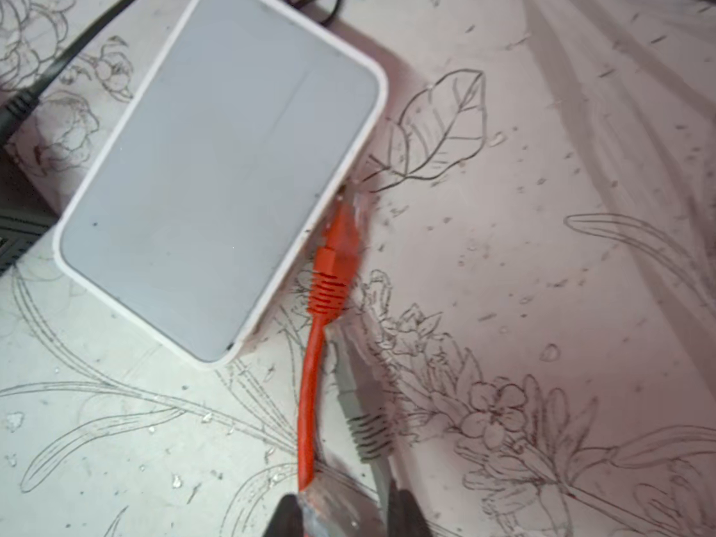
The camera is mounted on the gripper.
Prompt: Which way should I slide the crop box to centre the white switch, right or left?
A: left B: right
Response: A

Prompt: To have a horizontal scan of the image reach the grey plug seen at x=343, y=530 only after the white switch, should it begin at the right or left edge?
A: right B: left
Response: B

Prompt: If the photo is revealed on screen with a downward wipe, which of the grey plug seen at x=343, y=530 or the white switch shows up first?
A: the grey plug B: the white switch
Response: B

